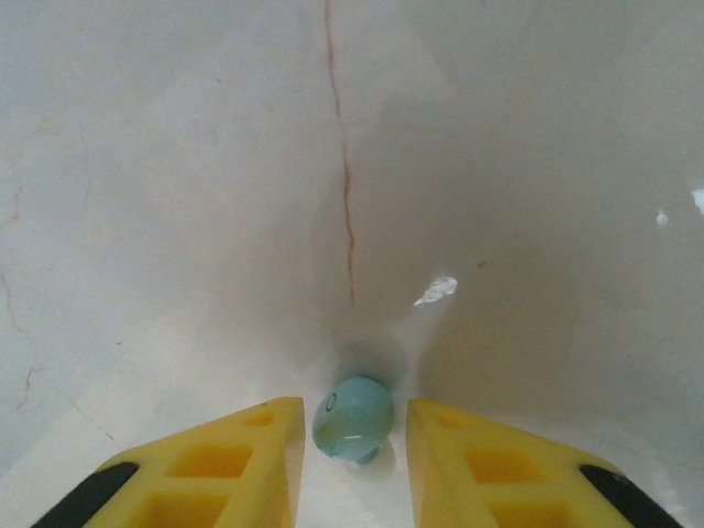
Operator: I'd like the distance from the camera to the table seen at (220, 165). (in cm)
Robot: 7.9 centimeters
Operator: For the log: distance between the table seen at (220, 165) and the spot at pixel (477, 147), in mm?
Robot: 46 millimeters
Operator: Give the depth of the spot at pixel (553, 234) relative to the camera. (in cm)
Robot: 6.7 centimeters
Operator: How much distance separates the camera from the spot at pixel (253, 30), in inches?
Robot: 2.6 inches
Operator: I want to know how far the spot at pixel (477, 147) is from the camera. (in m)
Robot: 0.064 meters
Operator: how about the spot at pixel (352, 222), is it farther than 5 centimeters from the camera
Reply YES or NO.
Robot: YES
